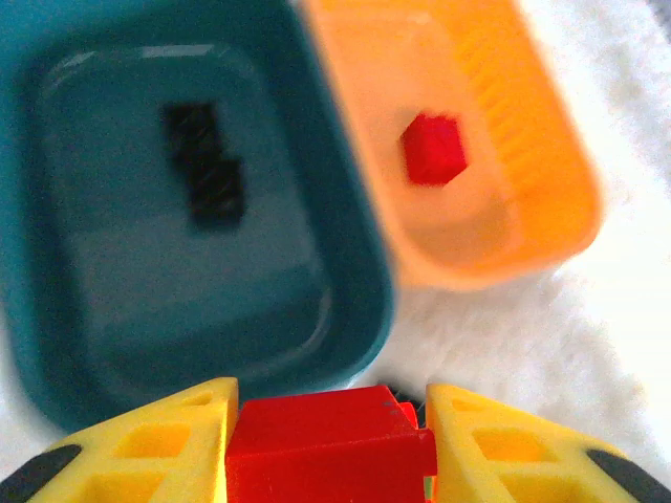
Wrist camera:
Could you figure out which of the teal tub near 367,283 and the red brick near 330,456 is farther away? Answer in a sentence.
In terms of distance to the camera, between the teal tub near 367,283 and the red brick near 330,456 the larger belongs to the teal tub.
Could you figure out which of the spot at pixel 598,304 and the spot at pixel 179,134 is farther away? Answer in a sentence.
In terms of distance to the camera, between the spot at pixel 598,304 and the spot at pixel 179,134 the larger belongs to the spot at pixel 598,304.
Could you figure out which of the spot at pixel 390,484 and the spot at pixel 195,93 is farther away? Answer in a sentence.
In terms of distance to the camera, between the spot at pixel 390,484 and the spot at pixel 195,93 the larger belongs to the spot at pixel 195,93.
Could you figure out which of the spot at pixel 339,402 and the spot at pixel 583,235 is farther away? Answer in a sentence.
In terms of distance to the camera, between the spot at pixel 339,402 and the spot at pixel 583,235 the larger belongs to the spot at pixel 583,235.
I need to know if the spot at pixel 258,223 is closer than 51 cm to the camera.
yep
Can you estimate how far the red brick near 330,456 is from the teal tub near 367,283? No need to be exact. Answer in a sentence.
Between the teal tub near 367,283 and the red brick near 330,456, the distance is 15 cm.
Kindly provide the distance between the spot at pixel 390,484 and the spot at pixel 583,235. No need to be exact. Answer in a sentence.
The Euclidean distance from the spot at pixel 390,484 to the spot at pixel 583,235 measures 24 cm.
